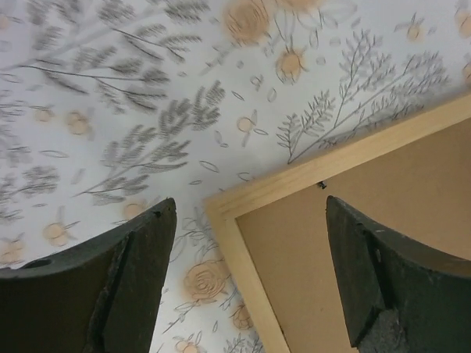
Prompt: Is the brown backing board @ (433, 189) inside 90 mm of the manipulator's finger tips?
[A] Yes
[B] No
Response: [B]

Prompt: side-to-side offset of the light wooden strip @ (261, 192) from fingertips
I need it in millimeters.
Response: Right by 6 mm.

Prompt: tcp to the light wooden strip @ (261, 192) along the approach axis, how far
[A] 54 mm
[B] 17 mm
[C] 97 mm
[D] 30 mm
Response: [D]

